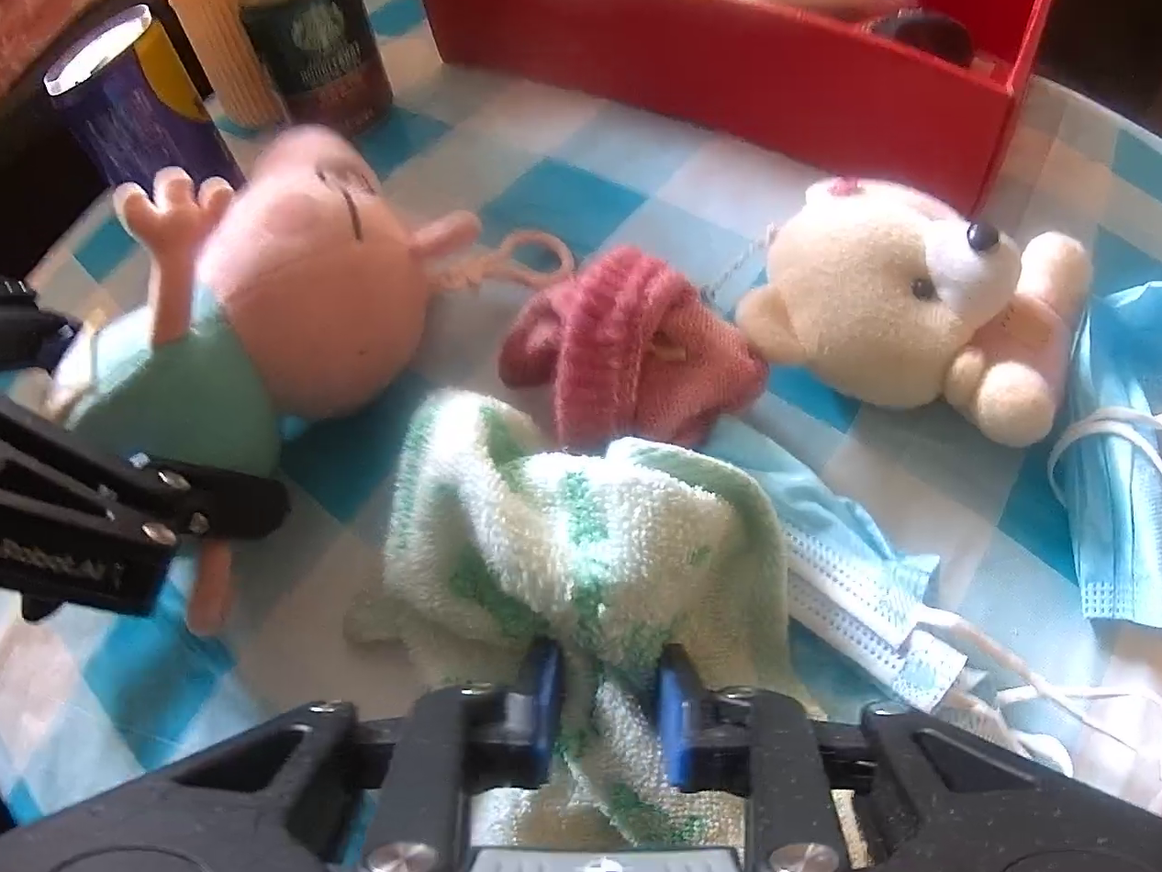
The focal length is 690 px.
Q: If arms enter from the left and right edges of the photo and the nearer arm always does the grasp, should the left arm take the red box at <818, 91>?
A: no
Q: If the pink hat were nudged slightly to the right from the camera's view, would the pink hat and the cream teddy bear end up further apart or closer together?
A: closer together
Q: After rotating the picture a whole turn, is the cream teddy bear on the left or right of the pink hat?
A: right
